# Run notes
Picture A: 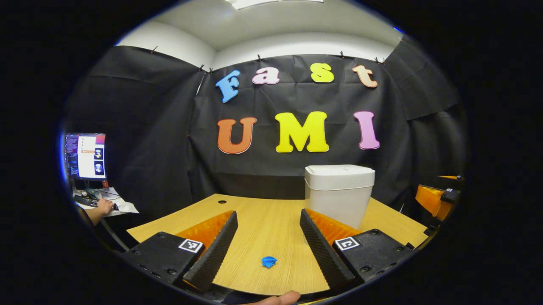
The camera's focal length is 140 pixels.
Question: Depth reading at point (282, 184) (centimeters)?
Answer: About 80.1 centimetres from the camera.

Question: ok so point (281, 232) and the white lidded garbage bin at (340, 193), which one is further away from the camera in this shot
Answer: Point (281, 232) is deeper.

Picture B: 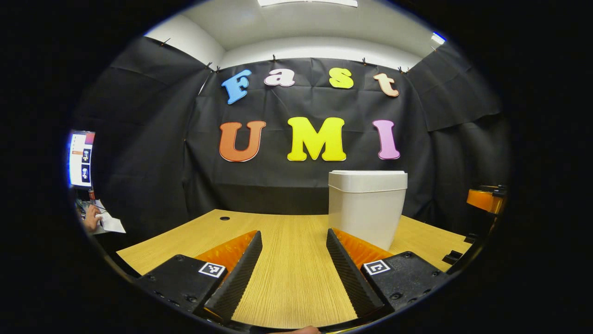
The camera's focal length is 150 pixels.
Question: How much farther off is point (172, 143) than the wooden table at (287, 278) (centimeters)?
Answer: Around 41.0 centimetres, I think.

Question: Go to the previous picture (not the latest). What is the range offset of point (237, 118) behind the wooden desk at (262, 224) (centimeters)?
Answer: Point (237, 118) sits 42.4 centimetres further back.

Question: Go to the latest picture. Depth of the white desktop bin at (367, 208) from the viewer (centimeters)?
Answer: Close to 28.4 centimetres.

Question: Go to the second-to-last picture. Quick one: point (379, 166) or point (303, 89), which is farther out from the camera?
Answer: I think point (303, 89).

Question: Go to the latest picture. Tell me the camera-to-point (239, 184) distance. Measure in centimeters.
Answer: Around 77.3 centimetres.

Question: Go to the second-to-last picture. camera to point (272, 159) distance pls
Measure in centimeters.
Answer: Point (272, 159) sits about 83.1 centimetres away.

